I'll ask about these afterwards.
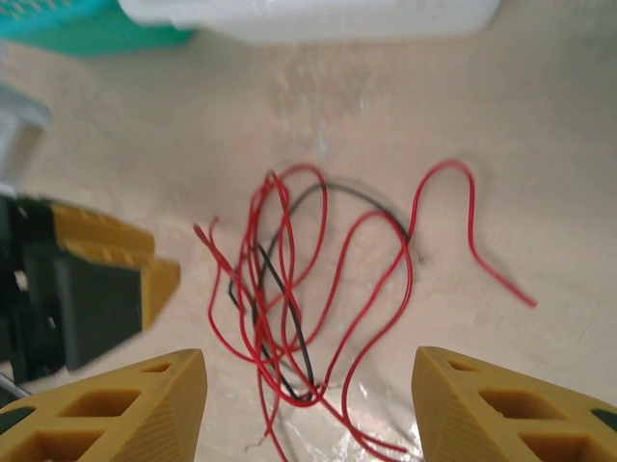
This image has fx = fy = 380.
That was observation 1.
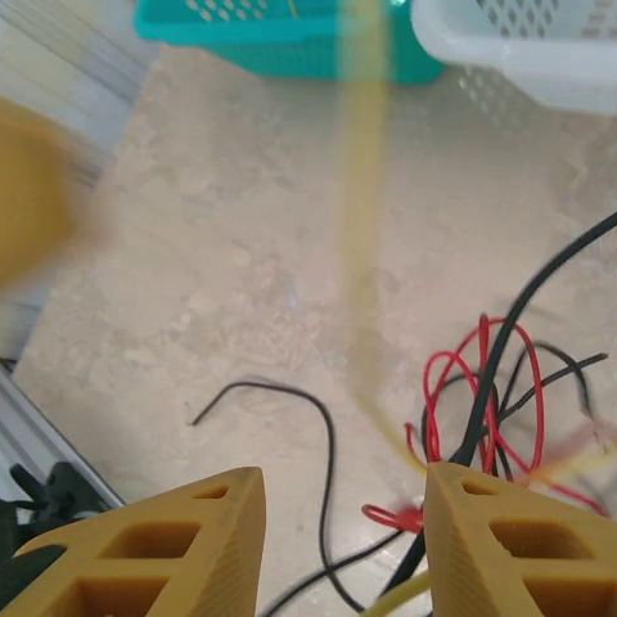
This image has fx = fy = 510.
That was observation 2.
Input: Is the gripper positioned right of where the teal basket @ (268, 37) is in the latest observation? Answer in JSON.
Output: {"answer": true}
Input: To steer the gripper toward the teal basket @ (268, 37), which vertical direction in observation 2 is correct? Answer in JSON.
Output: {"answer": "up"}
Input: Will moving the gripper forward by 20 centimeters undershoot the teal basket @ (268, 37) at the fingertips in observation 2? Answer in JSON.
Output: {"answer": true}
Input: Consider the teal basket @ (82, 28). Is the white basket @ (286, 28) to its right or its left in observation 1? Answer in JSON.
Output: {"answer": "right"}
